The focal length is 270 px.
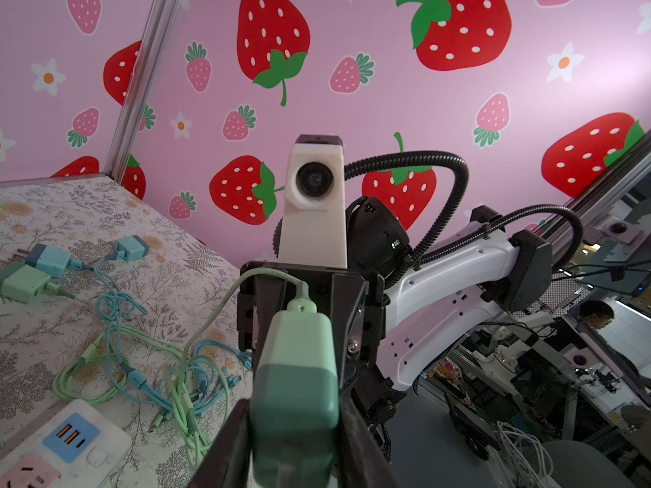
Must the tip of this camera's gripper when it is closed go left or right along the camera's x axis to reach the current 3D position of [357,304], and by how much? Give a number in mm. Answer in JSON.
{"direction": "right", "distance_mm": 29}

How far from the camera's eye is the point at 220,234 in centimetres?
76.0

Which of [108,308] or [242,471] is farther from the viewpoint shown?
[108,308]

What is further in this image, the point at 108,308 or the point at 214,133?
the point at 214,133

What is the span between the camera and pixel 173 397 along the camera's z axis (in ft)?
1.112

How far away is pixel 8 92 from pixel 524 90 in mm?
965

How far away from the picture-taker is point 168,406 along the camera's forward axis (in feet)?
1.076

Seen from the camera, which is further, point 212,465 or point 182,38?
point 182,38

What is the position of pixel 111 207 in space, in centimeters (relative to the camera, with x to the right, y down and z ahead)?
(-49.4, -7.9, 58.1)

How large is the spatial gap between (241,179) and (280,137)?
0.146m

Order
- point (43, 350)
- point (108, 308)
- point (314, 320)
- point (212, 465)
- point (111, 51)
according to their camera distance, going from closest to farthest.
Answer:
point (212, 465) → point (314, 320) → point (43, 350) → point (108, 308) → point (111, 51)

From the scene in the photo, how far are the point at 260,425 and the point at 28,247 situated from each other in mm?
551

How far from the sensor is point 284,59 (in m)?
0.627

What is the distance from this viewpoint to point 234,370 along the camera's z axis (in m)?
0.459

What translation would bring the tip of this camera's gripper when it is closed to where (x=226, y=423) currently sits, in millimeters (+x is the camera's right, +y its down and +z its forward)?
(-17, -6, -16)

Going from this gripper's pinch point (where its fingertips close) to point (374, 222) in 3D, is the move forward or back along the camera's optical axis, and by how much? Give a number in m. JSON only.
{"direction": "forward", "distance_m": 0.169}

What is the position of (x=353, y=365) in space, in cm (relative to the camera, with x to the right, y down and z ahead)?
(1.8, 7.8, 18.5)

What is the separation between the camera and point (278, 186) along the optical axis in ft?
2.332

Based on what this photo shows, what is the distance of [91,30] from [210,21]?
0.782 ft

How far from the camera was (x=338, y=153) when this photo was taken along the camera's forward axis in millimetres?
160

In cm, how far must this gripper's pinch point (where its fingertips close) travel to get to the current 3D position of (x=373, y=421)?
42.8

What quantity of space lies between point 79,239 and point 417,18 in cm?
77.2

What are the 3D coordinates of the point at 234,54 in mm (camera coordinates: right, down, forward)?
(-214, -408, 629)

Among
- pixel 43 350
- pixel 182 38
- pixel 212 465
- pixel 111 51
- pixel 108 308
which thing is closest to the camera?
pixel 212 465

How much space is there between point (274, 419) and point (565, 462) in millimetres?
1419

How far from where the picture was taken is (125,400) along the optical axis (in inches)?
12.49

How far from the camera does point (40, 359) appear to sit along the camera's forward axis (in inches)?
11.42
